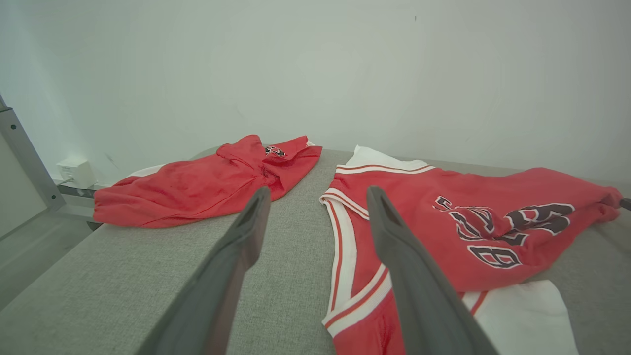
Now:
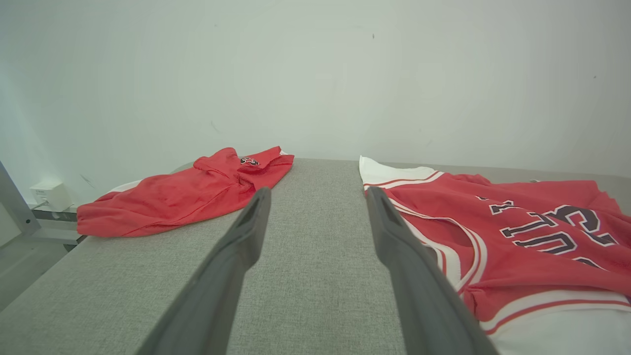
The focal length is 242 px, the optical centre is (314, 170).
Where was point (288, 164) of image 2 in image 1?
[315, 156]
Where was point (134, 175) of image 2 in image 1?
[157, 157]
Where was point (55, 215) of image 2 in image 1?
[80, 191]
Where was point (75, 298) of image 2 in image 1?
[86, 294]
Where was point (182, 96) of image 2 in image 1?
[206, 78]
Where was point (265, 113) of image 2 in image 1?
[292, 99]
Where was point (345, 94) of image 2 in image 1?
[380, 81]
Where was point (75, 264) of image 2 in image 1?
[89, 254]
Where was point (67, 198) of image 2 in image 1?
[92, 176]
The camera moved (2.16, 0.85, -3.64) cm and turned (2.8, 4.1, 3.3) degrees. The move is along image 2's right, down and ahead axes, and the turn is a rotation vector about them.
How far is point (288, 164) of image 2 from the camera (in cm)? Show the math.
In image 1: (315, 156)
Lens distortion: small
With the camera's turn undone = (315, 156) rotated by (-2.8, -4.1, -3.3) degrees = (297, 168)
Parallax in x = 297 - 288 = 9 px, too small to triangulate
Estimated depth ≈ 43.7 cm
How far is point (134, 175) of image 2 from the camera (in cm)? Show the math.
In image 1: (157, 157)
Lens distortion: small
With the camera's turn undone = (157, 157) rotated by (-2.8, -4.1, -3.3) degrees = (131, 179)
Parallax in y = 179 - 175 = 4 px, too small to triangulate
Estimated depth ≈ 73.6 cm
